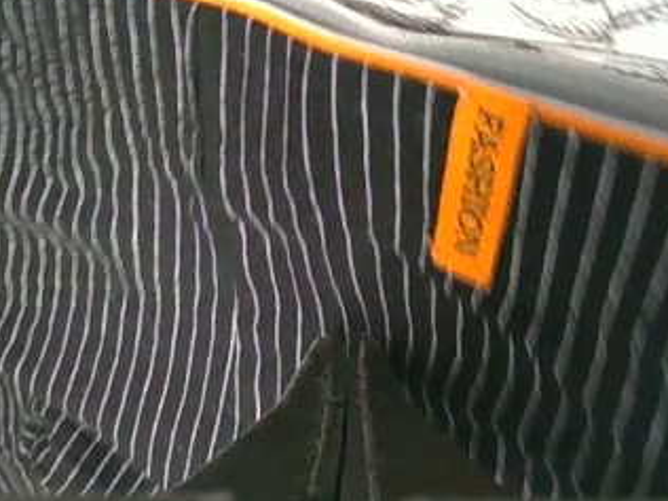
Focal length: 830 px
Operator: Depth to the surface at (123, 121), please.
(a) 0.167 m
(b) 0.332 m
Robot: a
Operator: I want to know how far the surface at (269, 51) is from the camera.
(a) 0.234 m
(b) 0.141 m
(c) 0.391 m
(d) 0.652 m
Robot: b
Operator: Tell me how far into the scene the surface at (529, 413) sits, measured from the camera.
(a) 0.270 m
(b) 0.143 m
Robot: b
